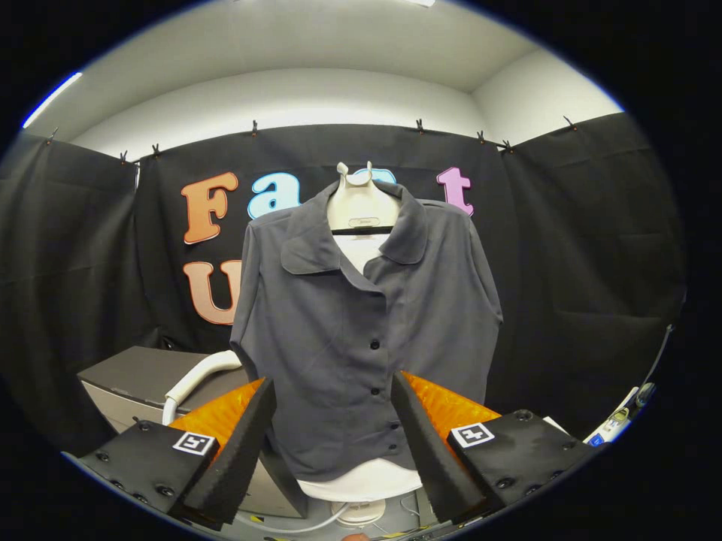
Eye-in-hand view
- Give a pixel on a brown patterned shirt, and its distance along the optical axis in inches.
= Not visible
- Can the camera see the shirt right now?
= Yes
